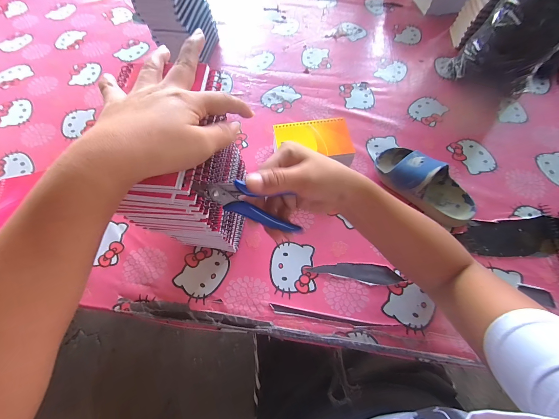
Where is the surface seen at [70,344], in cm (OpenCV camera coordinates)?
(-93.9, 60.7, 106.9)

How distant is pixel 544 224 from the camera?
1.313 feet

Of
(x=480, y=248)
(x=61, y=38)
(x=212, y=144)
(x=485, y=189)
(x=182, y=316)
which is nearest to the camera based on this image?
(x=212, y=144)

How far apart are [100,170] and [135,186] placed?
0.137 ft

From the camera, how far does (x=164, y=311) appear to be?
1.166 ft

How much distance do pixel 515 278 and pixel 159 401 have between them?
131.6 centimetres

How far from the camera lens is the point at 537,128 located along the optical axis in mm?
496

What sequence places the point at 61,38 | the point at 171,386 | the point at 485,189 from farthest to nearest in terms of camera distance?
the point at 171,386 → the point at 61,38 → the point at 485,189

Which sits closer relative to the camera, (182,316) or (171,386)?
(182,316)

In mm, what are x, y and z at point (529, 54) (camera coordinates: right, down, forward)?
(480, -298, 457)

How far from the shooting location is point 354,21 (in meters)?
0.662

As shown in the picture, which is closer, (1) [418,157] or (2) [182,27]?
(1) [418,157]

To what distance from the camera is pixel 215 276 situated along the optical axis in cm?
37.3

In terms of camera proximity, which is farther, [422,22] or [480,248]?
[422,22]

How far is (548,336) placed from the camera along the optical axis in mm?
198

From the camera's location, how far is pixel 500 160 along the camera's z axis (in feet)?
1.494

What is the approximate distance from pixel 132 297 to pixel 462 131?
2.235ft

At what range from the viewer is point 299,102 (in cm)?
52.8

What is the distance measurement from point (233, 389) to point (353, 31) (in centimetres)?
135.1

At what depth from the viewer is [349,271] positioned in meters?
0.375

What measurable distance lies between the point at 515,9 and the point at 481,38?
0.214 ft

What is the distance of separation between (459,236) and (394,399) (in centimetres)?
28.2

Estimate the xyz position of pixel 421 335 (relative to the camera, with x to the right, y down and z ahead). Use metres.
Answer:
(0.199, 0.177, 0.334)
